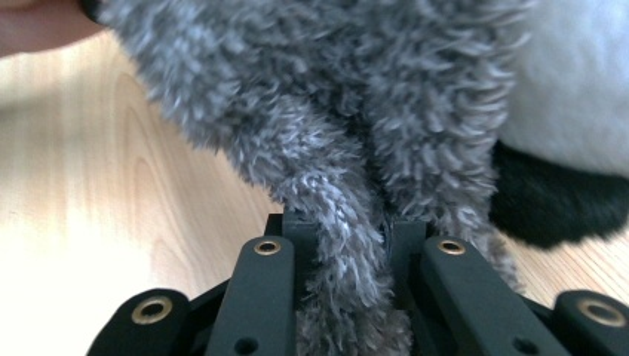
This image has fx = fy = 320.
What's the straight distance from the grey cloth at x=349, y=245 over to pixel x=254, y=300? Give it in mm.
26
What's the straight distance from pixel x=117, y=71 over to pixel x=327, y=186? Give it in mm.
240
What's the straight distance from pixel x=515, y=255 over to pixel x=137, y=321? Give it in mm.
154
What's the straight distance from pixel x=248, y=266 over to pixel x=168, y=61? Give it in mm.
51
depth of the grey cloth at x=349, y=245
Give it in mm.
73
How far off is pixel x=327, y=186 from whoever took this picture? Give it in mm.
77
